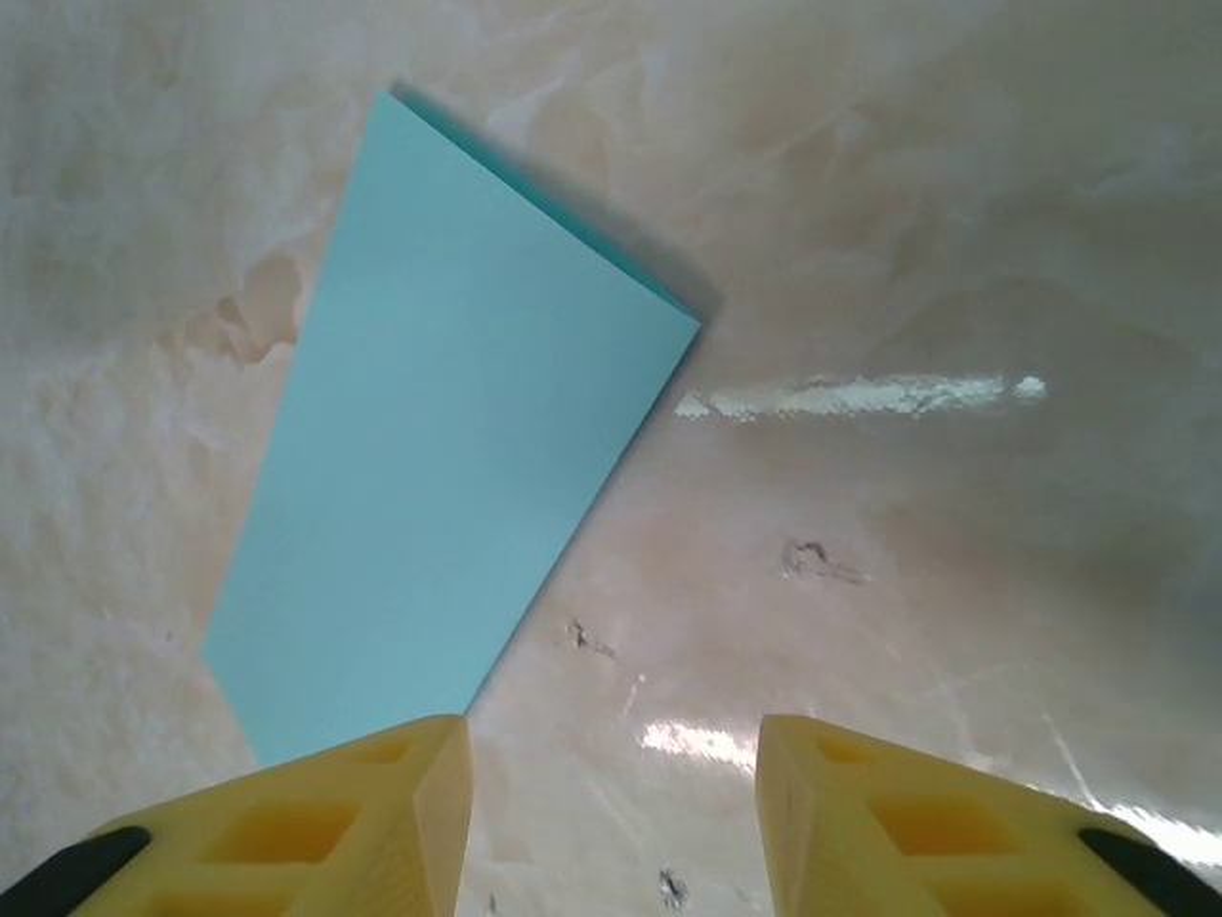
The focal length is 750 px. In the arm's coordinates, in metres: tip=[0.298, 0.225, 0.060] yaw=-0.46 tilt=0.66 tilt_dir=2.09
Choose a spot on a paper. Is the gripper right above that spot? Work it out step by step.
Paper: pixel (482, 363)
Spot straight below the gripper: (770, 634)
Error right in the image ≈ -0.067 m
Error up in the image ≈ 0.050 m
Image right, in the arm's axes = (cos(yaw), sin(yaw)) = (cos(-0.46), sin(-0.46)) = (0.896, -0.444)
Image up, in the arm's axes = (-sin(yaw), cos(yaw)) = (0.444, 0.896)
Move = error right · image right + error up · image up = -0.067 · (0.896, -0.444) + 0.050 · (0.444, 0.896) = (-0.038, 0.075) m
Goal = tip + move = (0.298, 0.225) + (-0.038, 0.075) = (0.260, 0.300) m
Length of the move = √((-0.038)² + 0.075²) = 0.084 m
Lined up (within 0.02 m)? 0.084 ≥ 0.02, so no
